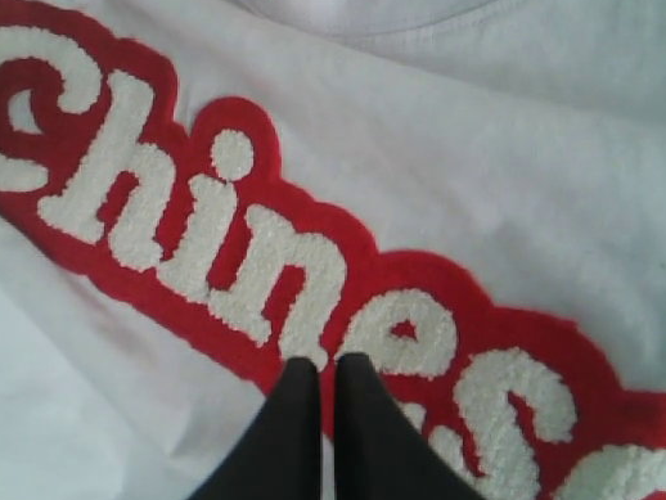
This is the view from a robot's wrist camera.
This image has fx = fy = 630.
Input: Estimate how far from the lens pixel (507, 364) is.
a) 7.5 centimetres b) 28.6 centimetres c) 18.3 centimetres d) 11.7 centimetres
Output: c)
Input: In this picture, how far from the camera is pixel (98, 185)?
a) 15.2 centimetres b) 26.0 centimetres
Output: b)
Input: Compare the depth of pixel (302, 221) and pixel (531, 328). Which is farther?
a) pixel (302, 221) b) pixel (531, 328)
Output: a)
Input: Is pixel (225, 391) in excess of 30 centimetres from the lens?
a) No b) Yes
Output: a)
